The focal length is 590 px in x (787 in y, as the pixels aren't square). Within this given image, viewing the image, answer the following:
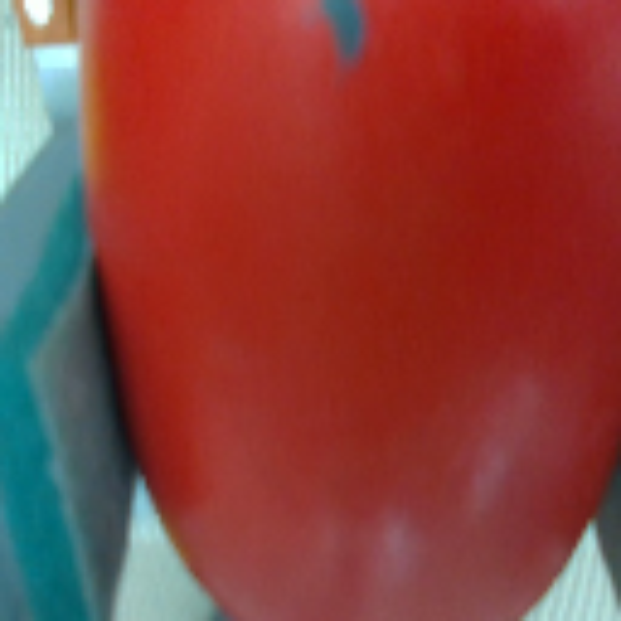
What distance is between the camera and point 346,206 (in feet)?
0.145

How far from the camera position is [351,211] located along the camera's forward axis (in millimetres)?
44

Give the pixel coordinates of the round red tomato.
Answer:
(342,317)
